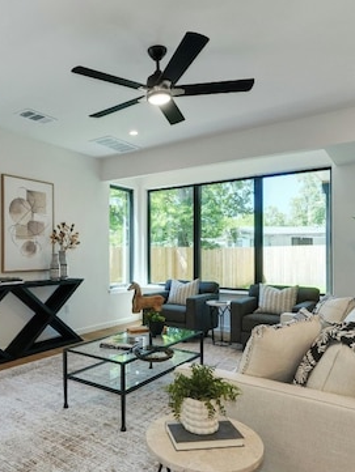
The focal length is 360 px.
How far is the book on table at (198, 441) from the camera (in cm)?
130.6
